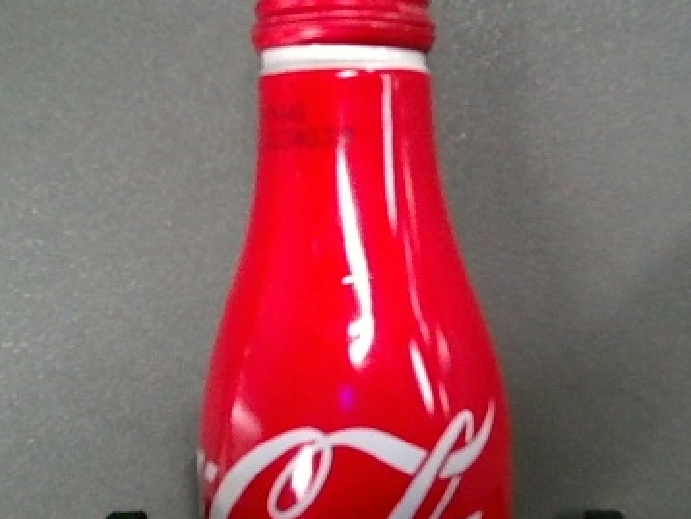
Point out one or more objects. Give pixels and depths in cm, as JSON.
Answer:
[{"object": "red bottle", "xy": [357, 446], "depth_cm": 10.1}]

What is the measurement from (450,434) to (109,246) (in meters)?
0.085

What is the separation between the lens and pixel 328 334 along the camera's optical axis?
10.4 cm

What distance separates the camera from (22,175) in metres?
0.155

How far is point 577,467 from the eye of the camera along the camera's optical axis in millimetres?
149

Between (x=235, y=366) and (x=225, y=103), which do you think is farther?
(x=225, y=103)

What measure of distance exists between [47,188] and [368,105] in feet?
0.259

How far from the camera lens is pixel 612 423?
148mm

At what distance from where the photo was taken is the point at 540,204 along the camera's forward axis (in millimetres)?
144

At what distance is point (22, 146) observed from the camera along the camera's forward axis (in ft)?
0.507

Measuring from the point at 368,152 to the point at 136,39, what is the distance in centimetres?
6.7

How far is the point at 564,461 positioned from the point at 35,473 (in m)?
0.111

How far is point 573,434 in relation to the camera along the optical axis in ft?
0.488

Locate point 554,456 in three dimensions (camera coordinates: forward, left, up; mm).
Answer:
(150, -43, -40)

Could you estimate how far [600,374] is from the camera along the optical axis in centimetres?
14.7

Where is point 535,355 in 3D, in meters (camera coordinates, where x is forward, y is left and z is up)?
(0.148, -0.038, -0.019)

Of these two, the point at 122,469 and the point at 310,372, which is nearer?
the point at 310,372
